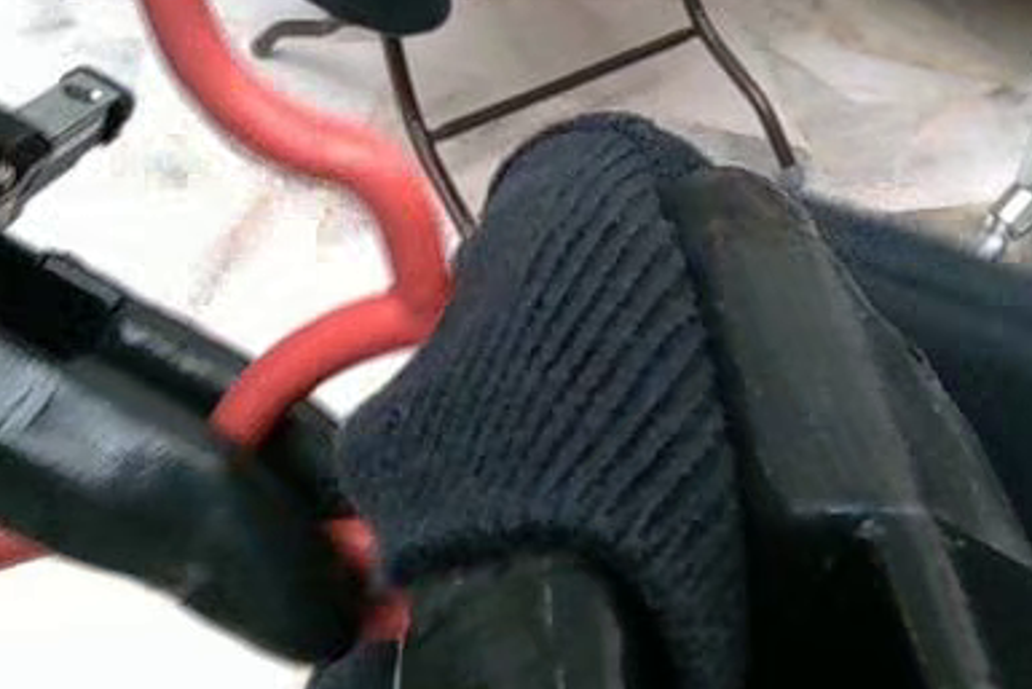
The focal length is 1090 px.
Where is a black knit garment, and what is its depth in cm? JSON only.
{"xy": [553, 424], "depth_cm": 6.2}
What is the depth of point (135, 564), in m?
0.14
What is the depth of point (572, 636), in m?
0.07
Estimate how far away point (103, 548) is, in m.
0.14
